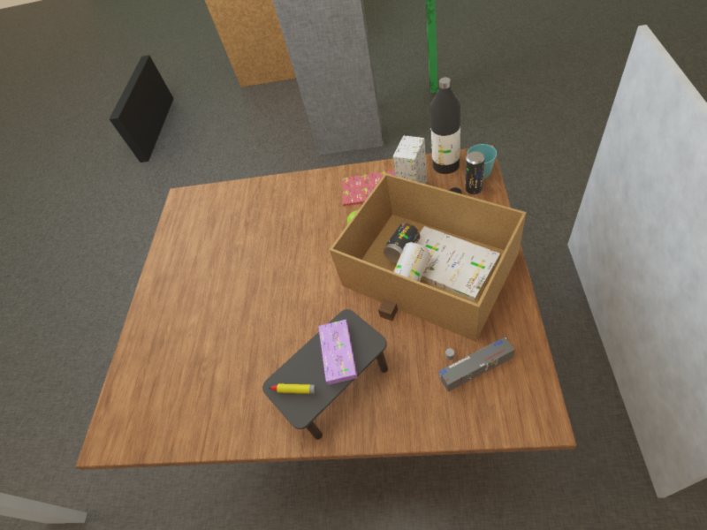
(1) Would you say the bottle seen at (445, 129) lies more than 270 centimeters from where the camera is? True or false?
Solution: False.
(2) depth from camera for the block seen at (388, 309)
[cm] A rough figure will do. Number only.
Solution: 118
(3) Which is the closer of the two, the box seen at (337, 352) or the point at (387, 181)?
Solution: box seen at (337, 352)
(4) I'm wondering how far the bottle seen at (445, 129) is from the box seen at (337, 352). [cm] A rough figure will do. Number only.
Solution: 75
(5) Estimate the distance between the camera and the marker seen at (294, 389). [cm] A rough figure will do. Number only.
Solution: 99
